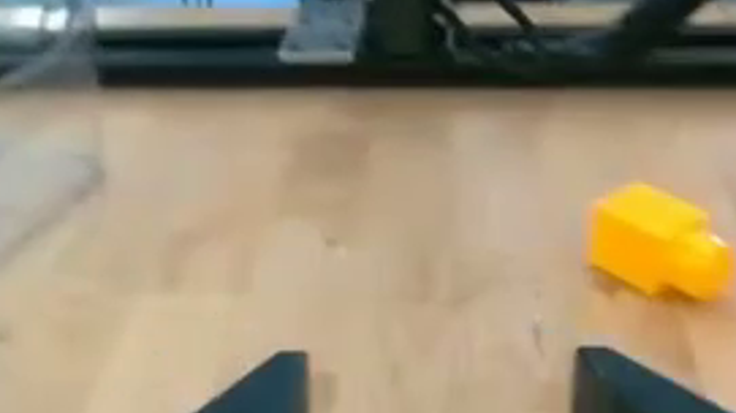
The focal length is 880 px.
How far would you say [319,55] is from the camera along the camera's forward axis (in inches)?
22.98

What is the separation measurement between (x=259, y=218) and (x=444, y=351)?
13.8 centimetres

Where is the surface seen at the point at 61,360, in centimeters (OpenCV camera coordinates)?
(-12.6, 6.3, 35.5)

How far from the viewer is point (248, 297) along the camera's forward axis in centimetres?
39.0

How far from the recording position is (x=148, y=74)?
23.65 inches

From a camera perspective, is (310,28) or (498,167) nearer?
(498,167)

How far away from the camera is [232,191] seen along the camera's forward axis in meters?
0.475

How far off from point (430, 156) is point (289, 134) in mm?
90

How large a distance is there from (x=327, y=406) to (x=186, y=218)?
16.0 centimetres

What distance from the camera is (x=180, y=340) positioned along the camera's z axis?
36.4cm

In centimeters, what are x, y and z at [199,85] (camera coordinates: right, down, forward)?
(-11.5, -8.2, 60.0)

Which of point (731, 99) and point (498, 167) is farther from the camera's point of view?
point (731, 99)

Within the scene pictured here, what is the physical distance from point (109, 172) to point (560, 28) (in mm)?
327

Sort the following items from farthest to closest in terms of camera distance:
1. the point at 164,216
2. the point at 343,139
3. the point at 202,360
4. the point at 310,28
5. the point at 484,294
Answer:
the point at 310,28 → the point at 343,139 → the point at 164,216 → the point at 484,294 → the point at 202,360

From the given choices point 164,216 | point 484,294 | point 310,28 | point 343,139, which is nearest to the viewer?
point 484,294

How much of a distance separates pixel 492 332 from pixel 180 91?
32.1cm

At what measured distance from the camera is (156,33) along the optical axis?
2.150ft

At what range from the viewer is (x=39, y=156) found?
0.448m

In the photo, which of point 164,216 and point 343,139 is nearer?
point 164,216

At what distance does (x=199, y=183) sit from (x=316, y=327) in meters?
0.147

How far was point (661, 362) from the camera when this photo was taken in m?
0.344

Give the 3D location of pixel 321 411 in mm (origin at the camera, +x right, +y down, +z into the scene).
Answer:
(-17, 76, 326)

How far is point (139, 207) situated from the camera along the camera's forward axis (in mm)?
461
